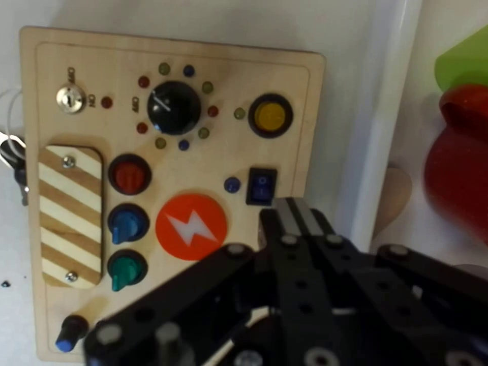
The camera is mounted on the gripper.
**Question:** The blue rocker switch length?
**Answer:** 2.1 centimeters

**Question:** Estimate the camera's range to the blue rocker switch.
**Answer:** 20.1 centimeters

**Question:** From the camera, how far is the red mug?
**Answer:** 19.5 centimeters

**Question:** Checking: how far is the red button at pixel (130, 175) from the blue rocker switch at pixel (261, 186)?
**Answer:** 6.9 centimeters

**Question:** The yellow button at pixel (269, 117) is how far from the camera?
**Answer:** 19.0 centimeters

